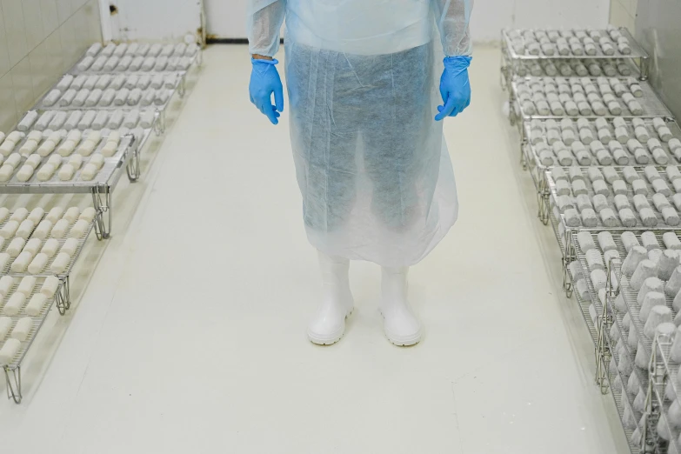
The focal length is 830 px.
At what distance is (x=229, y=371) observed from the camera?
2.53m

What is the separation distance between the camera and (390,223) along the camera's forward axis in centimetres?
241

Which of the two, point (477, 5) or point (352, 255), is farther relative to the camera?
point (477, 5)

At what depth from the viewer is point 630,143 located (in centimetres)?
338

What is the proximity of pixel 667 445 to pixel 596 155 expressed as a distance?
164 centimetres

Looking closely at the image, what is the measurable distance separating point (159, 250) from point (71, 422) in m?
0.96

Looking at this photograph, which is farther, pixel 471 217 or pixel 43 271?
pixel 471 217

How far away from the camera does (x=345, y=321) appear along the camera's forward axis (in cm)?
276

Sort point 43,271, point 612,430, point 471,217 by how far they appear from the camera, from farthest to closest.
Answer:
point 471,217, point 43,271, point 612,430

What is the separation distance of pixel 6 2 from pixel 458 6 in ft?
8.29

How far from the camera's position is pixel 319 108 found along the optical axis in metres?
2.25

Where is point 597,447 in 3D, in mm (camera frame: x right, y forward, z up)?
(683, 2213, -587)

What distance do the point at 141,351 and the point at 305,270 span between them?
0.69m

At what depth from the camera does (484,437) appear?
89.1 inches

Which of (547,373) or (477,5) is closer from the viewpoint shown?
(547,373)

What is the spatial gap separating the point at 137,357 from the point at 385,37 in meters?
1.26

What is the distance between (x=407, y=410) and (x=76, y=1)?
3.48m

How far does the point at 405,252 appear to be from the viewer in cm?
249

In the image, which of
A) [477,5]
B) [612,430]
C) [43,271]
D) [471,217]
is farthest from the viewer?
[477,5]

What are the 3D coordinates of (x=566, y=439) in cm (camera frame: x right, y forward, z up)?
(61, 224, -57)

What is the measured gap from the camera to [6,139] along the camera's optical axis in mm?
3459

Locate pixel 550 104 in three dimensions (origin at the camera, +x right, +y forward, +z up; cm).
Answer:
(95, 377, 55)

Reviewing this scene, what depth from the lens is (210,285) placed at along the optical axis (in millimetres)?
2961
